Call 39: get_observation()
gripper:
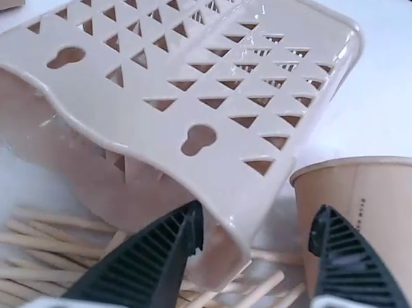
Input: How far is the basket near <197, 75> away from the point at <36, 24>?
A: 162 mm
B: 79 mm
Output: B
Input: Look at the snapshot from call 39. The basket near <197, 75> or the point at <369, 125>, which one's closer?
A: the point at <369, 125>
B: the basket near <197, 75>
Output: B
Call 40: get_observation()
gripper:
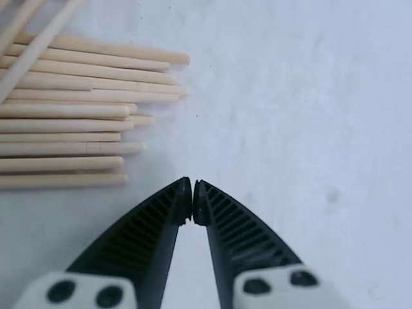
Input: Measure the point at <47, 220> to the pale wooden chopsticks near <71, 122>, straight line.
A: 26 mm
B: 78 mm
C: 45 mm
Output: C
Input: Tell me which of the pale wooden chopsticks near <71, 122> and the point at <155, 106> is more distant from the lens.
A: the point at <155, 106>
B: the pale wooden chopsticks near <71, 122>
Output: A
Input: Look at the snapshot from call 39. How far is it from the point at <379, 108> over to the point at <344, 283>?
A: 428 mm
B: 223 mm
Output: B
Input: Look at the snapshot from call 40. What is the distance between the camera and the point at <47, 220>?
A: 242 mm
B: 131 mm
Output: B
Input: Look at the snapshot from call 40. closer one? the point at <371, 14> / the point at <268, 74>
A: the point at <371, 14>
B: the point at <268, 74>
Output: B
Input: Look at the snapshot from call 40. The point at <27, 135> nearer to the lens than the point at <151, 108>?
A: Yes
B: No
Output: A
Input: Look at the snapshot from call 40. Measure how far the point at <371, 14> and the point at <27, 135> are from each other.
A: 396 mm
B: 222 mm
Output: B
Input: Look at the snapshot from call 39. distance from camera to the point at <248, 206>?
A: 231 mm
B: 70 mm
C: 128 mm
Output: C
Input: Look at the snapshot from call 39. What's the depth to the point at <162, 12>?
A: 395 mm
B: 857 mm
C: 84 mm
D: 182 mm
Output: D
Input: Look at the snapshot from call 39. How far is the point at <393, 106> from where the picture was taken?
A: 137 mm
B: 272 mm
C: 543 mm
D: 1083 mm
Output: B
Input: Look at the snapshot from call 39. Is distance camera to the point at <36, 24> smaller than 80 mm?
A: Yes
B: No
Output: B
